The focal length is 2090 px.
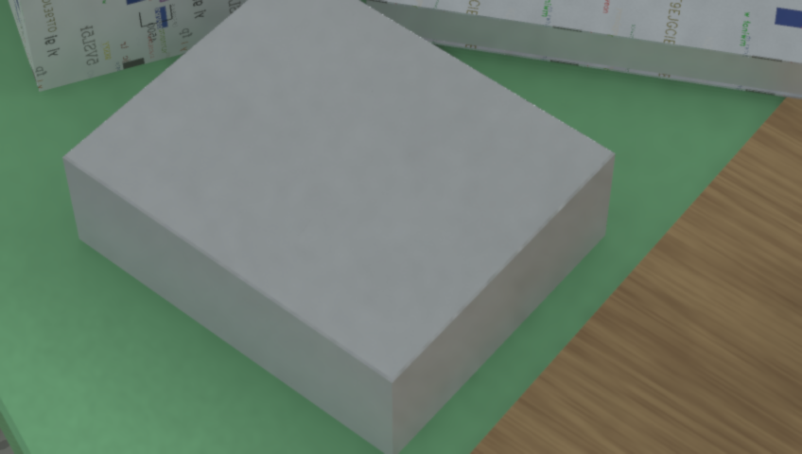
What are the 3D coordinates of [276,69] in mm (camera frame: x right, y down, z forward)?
(-45, -57, 754)

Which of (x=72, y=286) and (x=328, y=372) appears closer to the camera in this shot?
(x=328, y=372)

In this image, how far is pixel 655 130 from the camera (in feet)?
2.625

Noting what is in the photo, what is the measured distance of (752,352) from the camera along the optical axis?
0.736 meters

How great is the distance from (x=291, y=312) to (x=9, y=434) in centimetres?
11.7

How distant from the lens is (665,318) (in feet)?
2.443

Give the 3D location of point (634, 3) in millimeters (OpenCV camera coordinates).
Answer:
(90, -87, 810)

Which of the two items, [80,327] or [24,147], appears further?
[24,147]

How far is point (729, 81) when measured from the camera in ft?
2.656

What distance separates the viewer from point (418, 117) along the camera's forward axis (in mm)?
740

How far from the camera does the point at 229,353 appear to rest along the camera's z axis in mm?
738

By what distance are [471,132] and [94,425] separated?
16.6 centimetres

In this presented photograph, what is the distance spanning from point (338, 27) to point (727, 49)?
0.150 metres

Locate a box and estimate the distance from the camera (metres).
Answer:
[341, 205], 0.716 metres

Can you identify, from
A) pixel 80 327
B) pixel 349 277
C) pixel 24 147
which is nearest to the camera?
pixel 349 277

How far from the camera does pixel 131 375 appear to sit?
0.733m

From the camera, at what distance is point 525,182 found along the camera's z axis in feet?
2.370

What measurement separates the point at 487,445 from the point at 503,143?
0.348 ft
